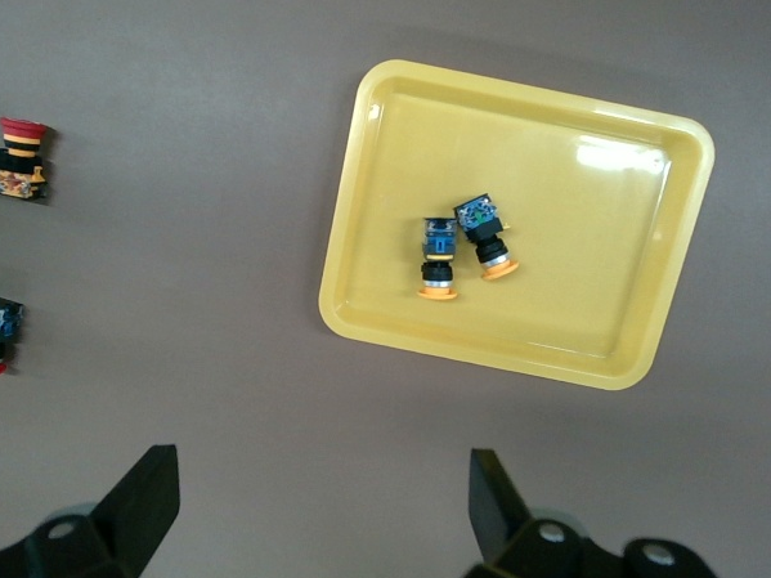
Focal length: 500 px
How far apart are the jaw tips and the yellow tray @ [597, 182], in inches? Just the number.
17.0
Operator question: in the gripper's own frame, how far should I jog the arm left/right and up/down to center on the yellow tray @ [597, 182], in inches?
9.6 right, 4.6 up
